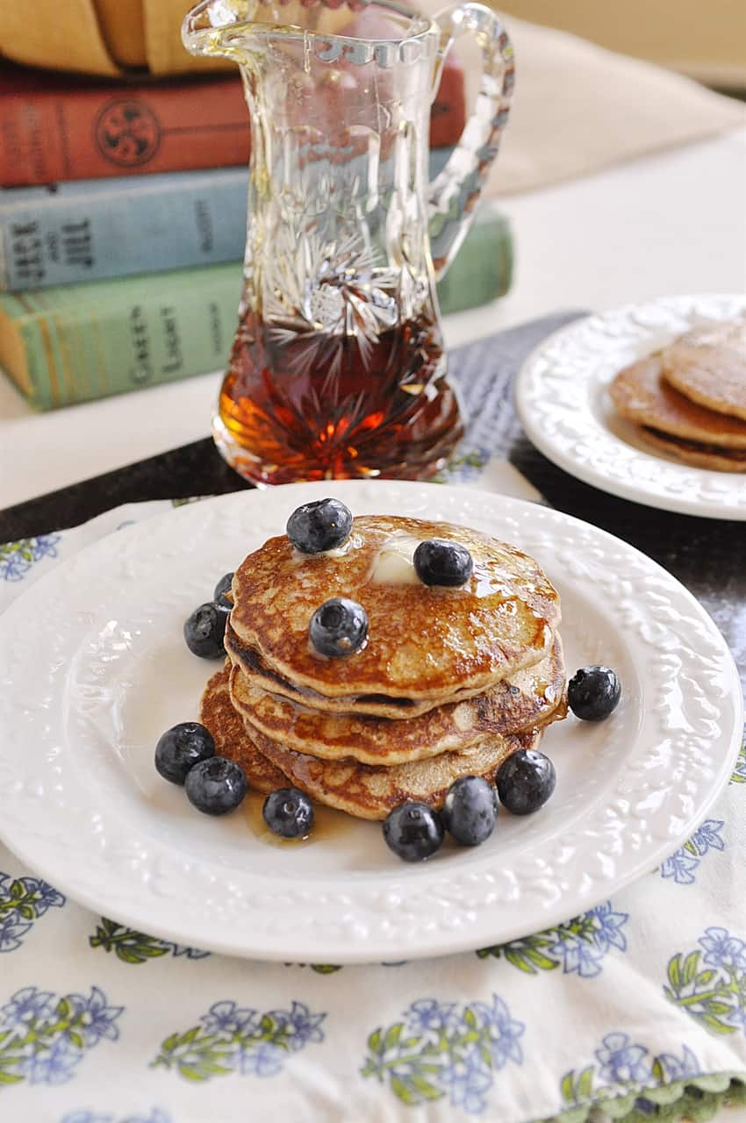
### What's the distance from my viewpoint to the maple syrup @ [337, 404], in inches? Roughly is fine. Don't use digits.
Twenty-two inches.

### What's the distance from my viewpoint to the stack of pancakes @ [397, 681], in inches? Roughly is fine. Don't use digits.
Seventeen inches.

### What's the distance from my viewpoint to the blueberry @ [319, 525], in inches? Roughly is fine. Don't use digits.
Eighteen inches.

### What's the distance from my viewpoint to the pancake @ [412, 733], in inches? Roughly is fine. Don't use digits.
Seventeen inches.

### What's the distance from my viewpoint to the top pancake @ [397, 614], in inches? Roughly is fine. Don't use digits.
Eighteen inches.

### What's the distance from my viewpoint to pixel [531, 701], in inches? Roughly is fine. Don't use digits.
Eighteen inches.

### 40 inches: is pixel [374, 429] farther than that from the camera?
No.

